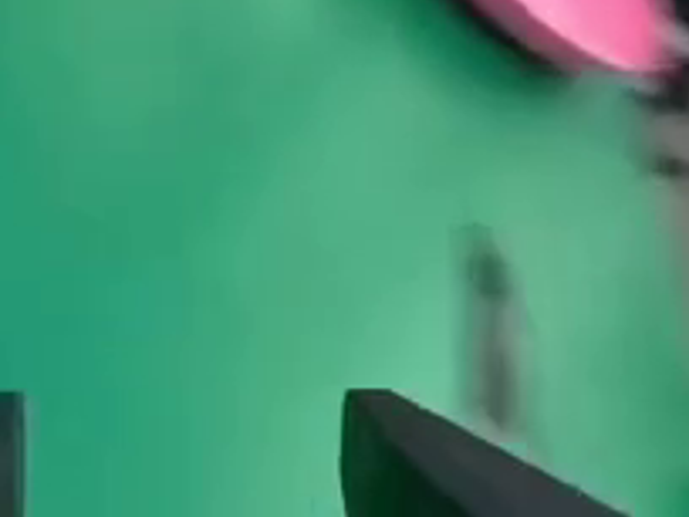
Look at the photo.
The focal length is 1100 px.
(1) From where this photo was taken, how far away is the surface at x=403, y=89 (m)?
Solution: 0.437 meters.
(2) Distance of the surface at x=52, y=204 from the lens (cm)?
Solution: 27.0 centimeters.
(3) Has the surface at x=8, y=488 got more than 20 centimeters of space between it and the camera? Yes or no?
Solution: No.
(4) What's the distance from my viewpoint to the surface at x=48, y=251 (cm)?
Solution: 26.2 centimeters.
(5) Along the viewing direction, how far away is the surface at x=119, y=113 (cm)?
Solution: 30.4 centimeters.
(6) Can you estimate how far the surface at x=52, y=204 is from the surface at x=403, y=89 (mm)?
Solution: 199 millimeters.
